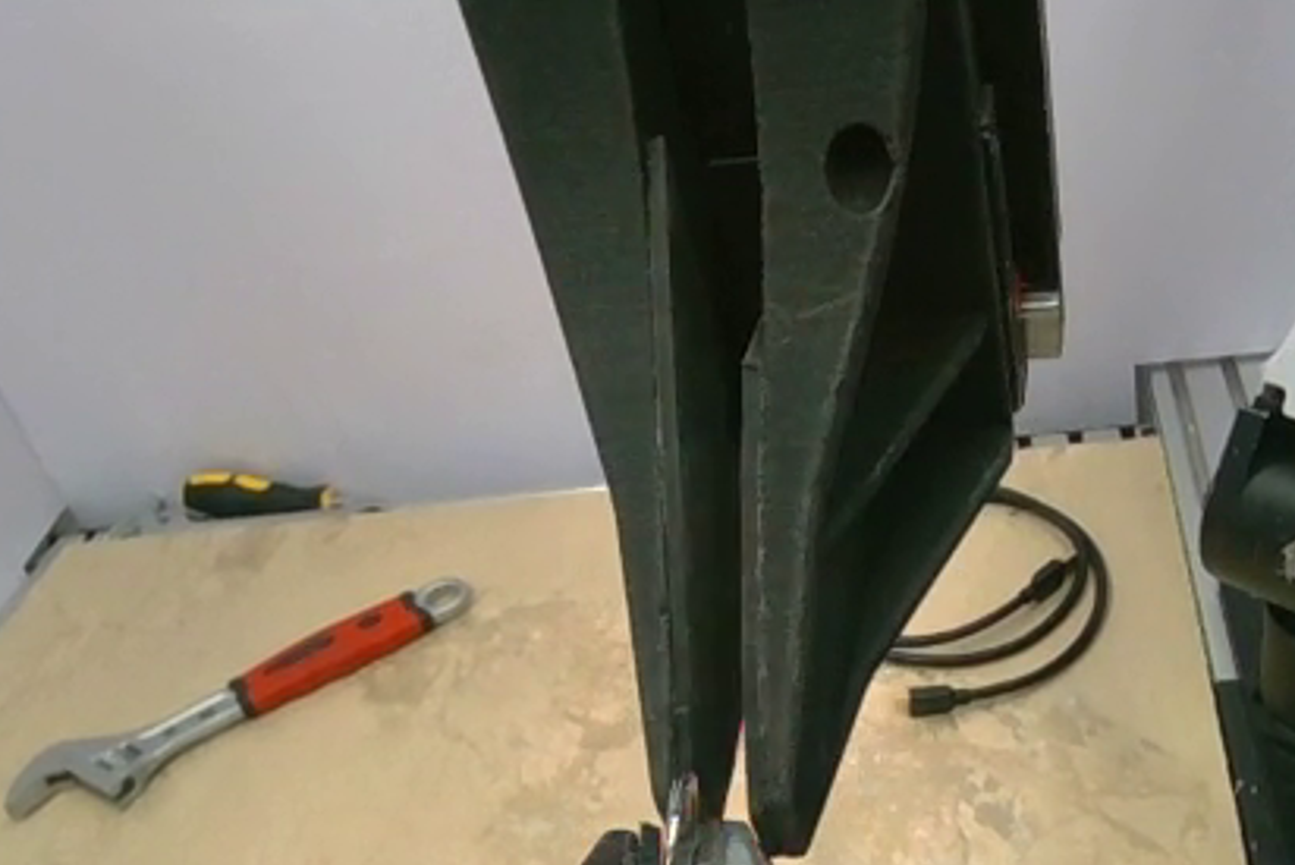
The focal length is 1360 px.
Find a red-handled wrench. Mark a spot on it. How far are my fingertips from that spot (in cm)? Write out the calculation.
Where the fingertips would meet: pixel (680, 847), depth: about 14.8 cm
Red-handled wrench: pixel (108, 762), depth: about 68.5 cm
Ahead = object depth - fingertip depth = 68.5 - 14.8 = 53.7 cm
Right of the fingertips: about -32.1 cm
Down from the fingertips: about 4.6 cm
Distance = sqrt(ahead^2 + right^2 + down^2) = sqrt(53.7^2 + (-32.1)^2 + 4.6^2) = 62.7 cm
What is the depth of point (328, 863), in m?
0.620
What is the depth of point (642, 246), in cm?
15.7
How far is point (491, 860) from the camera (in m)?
0.599
